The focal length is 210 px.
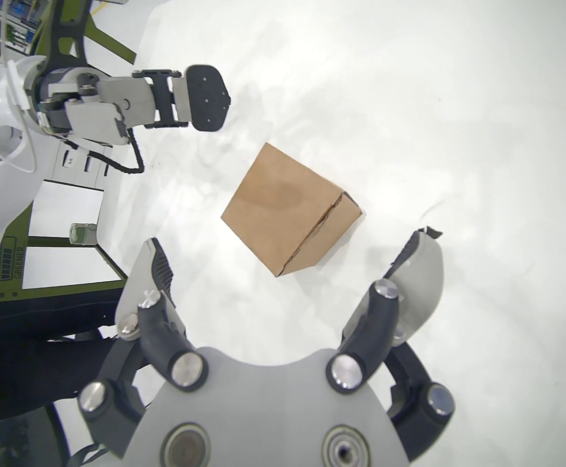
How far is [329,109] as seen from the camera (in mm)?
232

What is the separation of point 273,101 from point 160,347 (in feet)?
0.951

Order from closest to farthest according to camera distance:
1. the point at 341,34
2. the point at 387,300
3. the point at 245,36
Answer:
the point at 387,300, the point at 341,34, the point at 245,36

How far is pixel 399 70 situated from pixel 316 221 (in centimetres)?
18.2

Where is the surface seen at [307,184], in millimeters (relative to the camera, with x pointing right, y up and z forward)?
(25, 30, 156)

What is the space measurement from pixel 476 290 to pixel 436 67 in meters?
0.201

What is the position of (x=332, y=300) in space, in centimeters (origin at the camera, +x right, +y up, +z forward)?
(6.4, -8.1, 22.3)

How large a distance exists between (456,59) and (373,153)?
0.108 m

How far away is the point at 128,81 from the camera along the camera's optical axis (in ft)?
0.557

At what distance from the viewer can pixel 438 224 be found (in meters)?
0.177

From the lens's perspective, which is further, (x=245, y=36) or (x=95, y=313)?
(x=95, y=313)

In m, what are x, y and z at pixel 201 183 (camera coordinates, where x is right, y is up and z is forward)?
(-0.114, 0.066, 0.339)

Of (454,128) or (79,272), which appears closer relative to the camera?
(454,128)

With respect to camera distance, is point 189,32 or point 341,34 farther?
point 189,32

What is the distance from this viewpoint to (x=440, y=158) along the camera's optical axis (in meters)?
0.177

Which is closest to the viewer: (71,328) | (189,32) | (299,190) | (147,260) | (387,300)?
(387,300)

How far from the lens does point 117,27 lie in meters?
2.287

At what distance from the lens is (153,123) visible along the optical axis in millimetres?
201

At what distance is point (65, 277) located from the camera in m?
2.361

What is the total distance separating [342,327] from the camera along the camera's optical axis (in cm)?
21.7

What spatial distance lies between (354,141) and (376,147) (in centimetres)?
2.3

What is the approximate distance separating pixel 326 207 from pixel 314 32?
24.1 centimetres

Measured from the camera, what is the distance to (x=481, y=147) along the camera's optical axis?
6.32 inches
